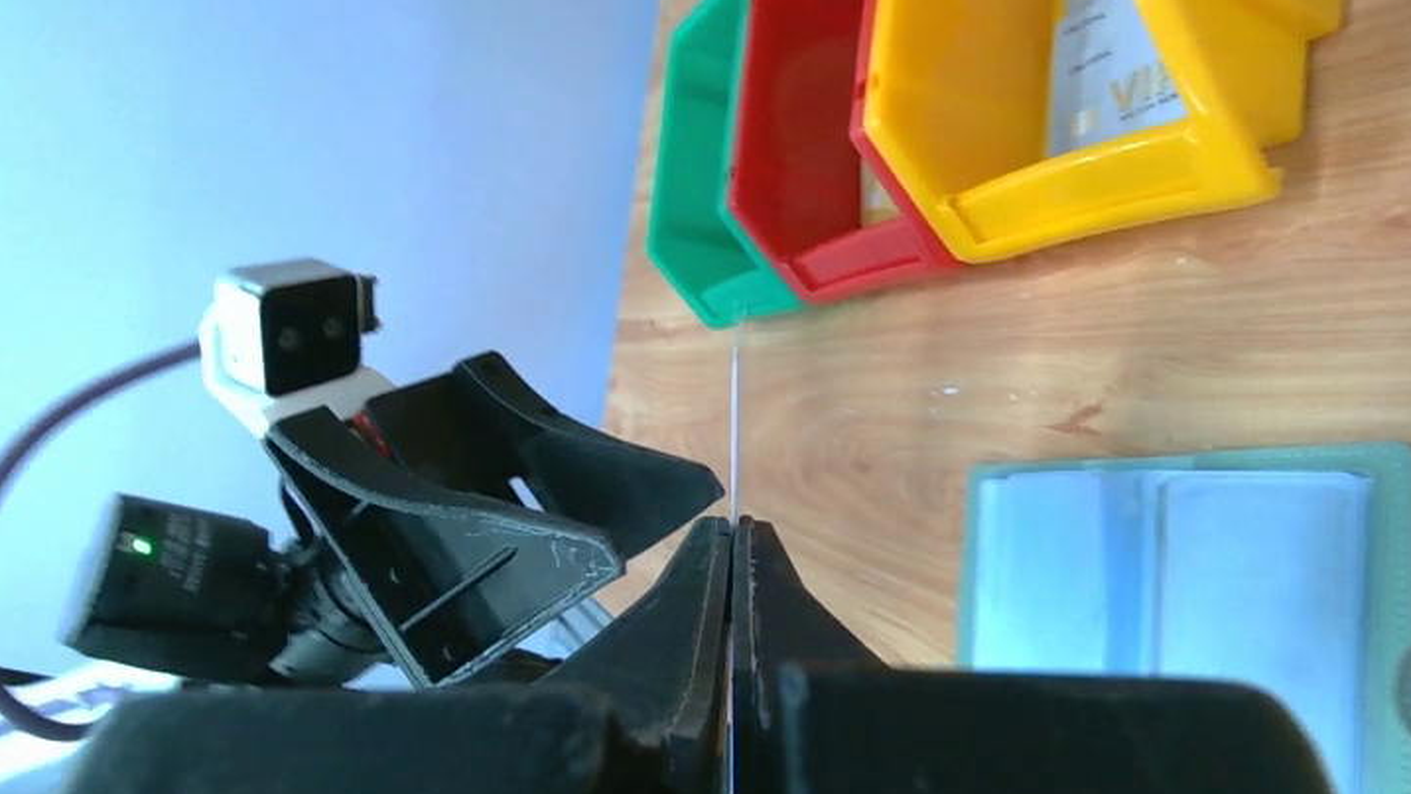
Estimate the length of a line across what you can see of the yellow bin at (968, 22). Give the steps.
Actual size ≈ 13.2 cm
Edge pixels: (864, 115), (1301, 115)
Apparent size = 1301 - 864 = 437 px
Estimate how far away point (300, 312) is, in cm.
29.3
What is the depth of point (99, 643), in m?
0.293
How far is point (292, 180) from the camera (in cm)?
74.7
